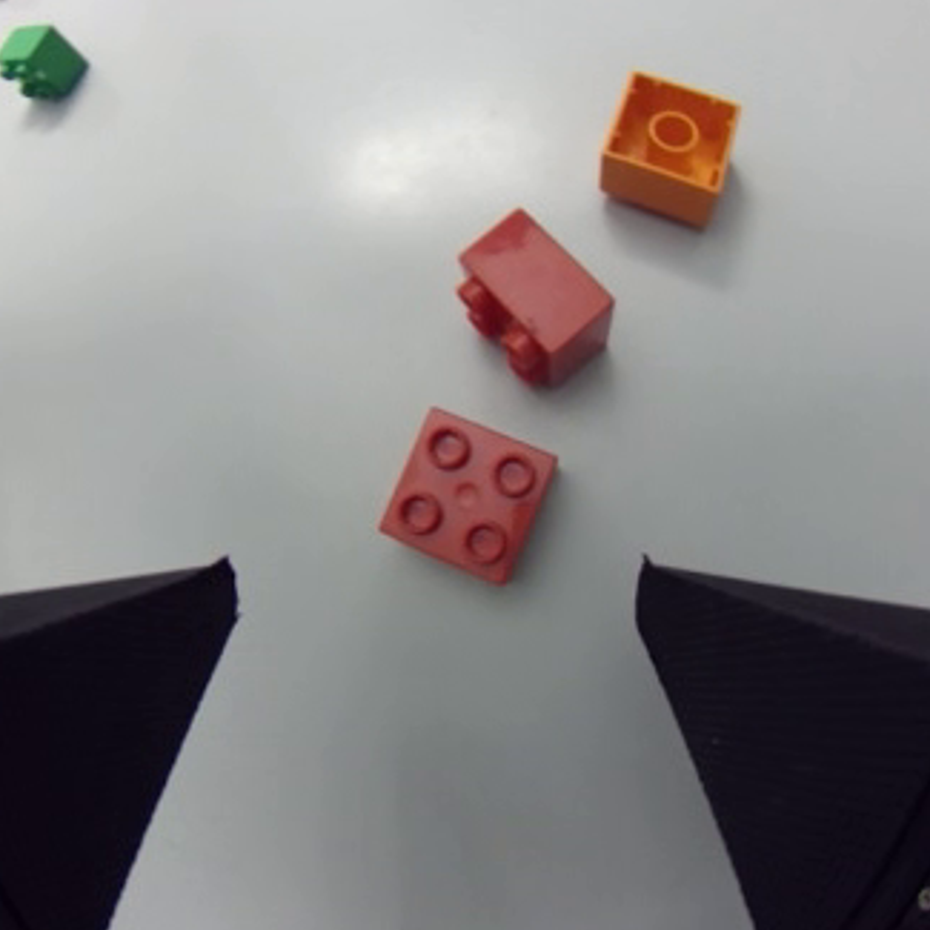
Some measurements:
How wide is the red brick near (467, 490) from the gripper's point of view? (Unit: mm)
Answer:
32 mm
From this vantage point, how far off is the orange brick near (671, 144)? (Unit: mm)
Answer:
158 mm
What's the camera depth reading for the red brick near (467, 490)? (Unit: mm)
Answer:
143 mm
